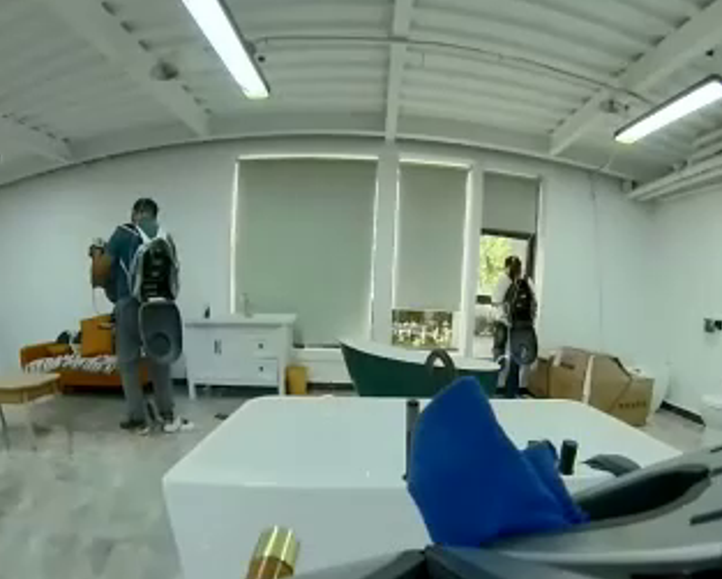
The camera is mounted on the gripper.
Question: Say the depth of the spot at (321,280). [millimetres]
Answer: 3829 millimetres

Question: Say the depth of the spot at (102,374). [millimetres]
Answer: 3127 millimetres

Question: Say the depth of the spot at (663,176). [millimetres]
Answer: 3080 millimetres

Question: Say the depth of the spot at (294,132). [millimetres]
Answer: 3588 millimetres

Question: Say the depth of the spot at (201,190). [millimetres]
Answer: 3737 millimetres

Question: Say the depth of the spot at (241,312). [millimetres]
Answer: 3718 millimetres

